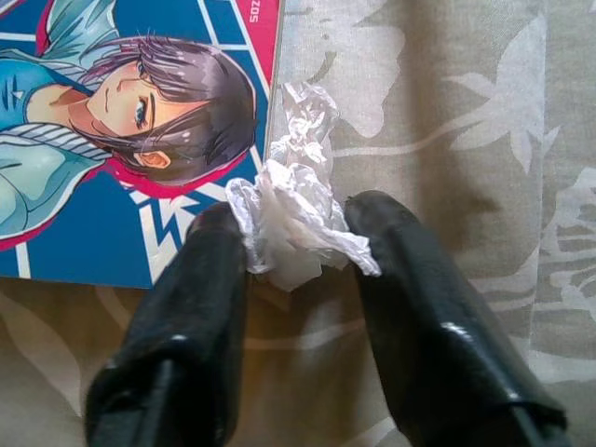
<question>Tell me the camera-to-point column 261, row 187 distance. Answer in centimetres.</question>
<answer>10.6 cm.</answer>
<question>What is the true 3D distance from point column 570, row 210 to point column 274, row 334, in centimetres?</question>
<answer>9.9 cm.</answer>
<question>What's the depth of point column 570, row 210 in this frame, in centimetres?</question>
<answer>11.6 cm.</answer>
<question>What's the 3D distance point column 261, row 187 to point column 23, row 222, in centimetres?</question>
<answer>6.6 cm.</answer>
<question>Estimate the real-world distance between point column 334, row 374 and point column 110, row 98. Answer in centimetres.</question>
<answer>10.5 cm.</answer>
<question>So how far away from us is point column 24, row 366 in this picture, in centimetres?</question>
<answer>11.4 cm.</answer>
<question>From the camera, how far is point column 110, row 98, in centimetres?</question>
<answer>11.2 cm.</answer>
